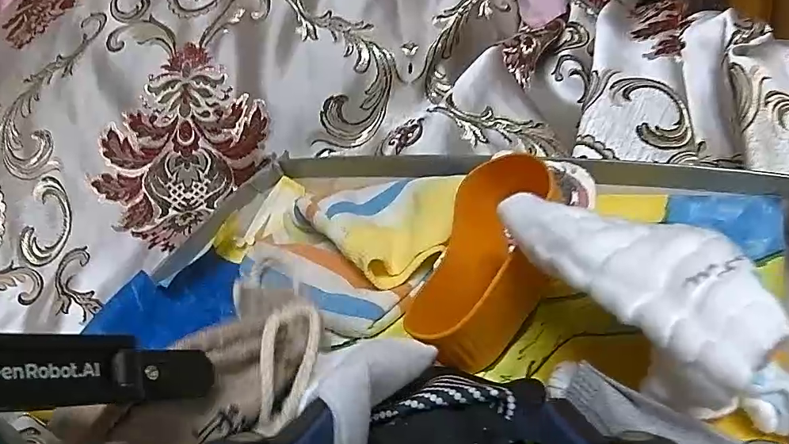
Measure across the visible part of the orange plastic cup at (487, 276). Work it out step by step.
Real size ≈ 9.9 cm
Edge pixels: (448, 364), (540, 159)
Apparent size = √((540 − 448)² + (364 − 159)²) = 225 px
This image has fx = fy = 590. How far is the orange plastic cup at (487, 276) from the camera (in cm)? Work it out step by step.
Distance = focal length × real size ÷ apparent size = 590 × 9.9 ÷ 225 = 26.0 cm
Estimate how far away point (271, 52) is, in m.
0.441
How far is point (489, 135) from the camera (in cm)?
41.7
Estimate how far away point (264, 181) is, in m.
0.405
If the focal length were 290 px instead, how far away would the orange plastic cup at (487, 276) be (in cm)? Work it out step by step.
Distance = focal length × real size ÷ apparent size = 290 × 9.9 ÷ 225 = 12.8 cm
